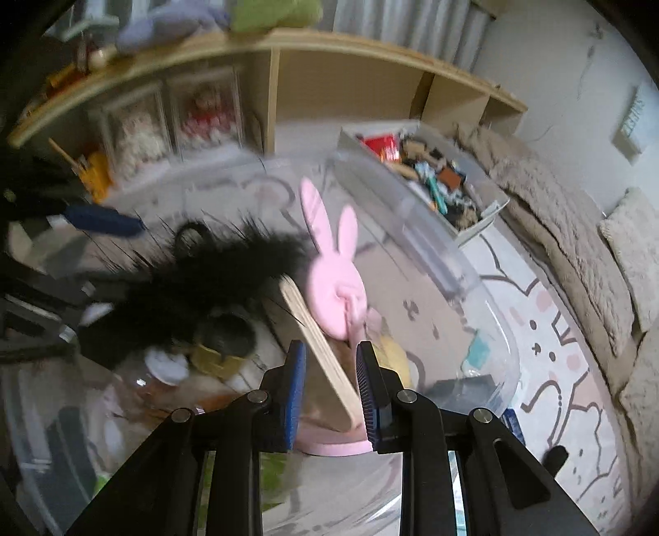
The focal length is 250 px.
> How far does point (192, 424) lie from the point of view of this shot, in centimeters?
6.3 cm.
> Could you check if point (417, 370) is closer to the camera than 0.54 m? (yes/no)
Yes.
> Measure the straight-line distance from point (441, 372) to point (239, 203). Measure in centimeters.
43.8 cm.
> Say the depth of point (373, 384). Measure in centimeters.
8.7 cm.
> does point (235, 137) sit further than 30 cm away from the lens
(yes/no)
Yes.
